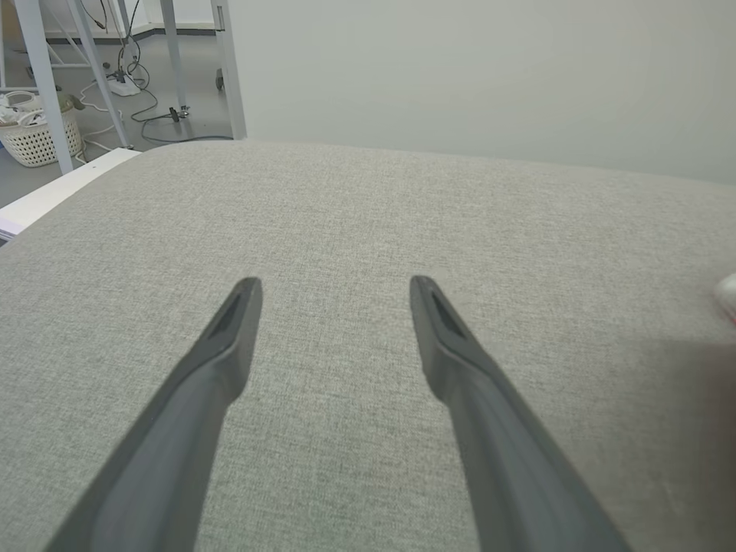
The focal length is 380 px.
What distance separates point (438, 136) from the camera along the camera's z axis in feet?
1.988

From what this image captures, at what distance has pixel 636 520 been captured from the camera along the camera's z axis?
14.9 cm

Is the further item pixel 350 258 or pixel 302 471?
pixel 350 258

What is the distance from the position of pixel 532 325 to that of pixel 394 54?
0.477 m

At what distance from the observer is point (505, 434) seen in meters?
0.064

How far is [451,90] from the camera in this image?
55.8 cm

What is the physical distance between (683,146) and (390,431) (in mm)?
633

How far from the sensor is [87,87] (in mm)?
1654

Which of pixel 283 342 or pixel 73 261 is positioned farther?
pixel 73 261

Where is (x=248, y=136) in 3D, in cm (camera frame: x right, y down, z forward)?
(-21.9, -25.9, 66.0)

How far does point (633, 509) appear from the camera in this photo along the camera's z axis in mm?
152

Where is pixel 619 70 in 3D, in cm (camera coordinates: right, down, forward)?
(32.6, -26.8, 50.8)

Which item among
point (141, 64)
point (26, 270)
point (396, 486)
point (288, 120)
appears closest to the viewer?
point (396, 486)

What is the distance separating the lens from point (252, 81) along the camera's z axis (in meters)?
0.591

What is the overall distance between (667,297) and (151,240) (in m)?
0.329

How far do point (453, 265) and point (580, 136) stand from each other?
46.1 cm

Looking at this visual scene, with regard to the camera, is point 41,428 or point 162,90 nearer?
point 41,428

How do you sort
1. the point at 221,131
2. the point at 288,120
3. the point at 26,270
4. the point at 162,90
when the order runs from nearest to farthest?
the point at 26,270
the point at 288,120
the point at 221,131
the point at 162,90

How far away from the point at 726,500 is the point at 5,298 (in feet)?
1.249

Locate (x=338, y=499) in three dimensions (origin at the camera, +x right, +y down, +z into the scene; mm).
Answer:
(-11, 86, 145)

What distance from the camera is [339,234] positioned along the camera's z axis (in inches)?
10.22

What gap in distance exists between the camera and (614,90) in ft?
1.719

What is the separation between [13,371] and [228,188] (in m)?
0.196
